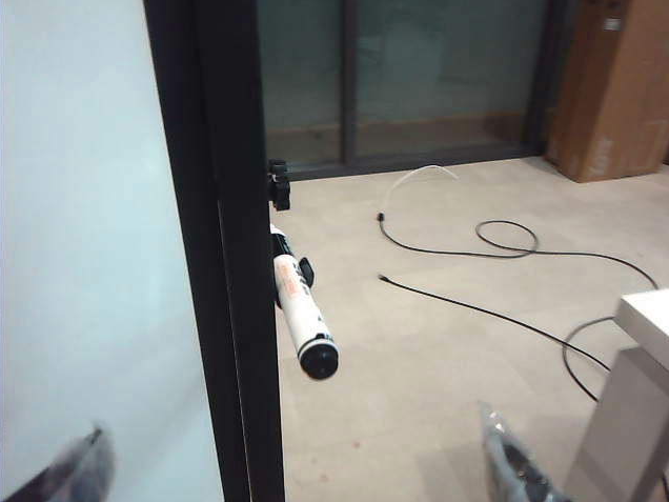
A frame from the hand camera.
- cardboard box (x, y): (613,86)
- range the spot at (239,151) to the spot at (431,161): 7.8 feet
